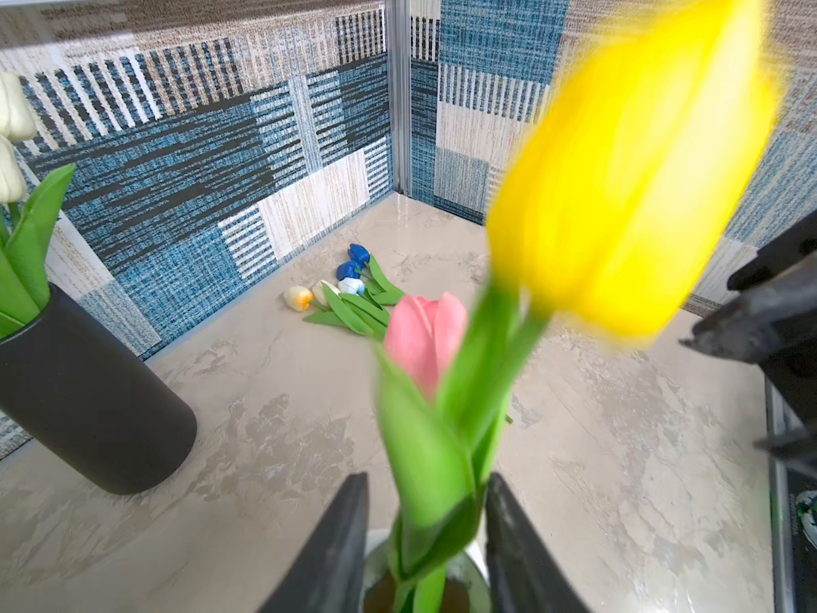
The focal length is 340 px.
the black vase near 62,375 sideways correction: left 276 mm
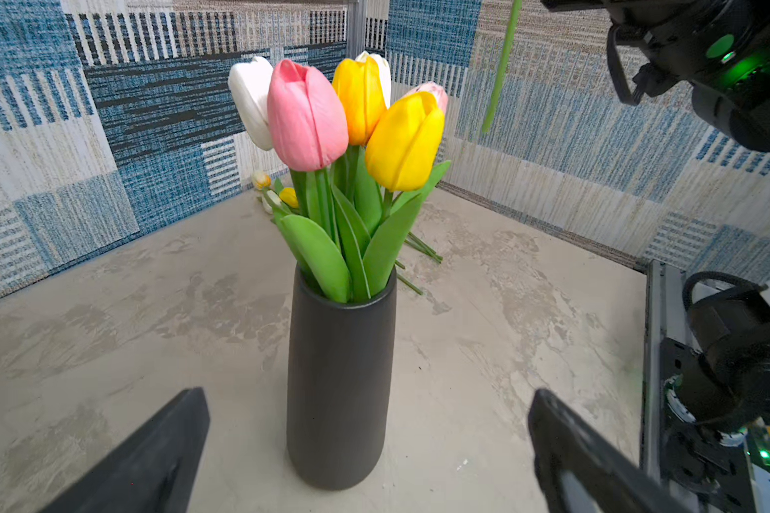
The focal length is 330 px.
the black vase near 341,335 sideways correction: left 12 mm
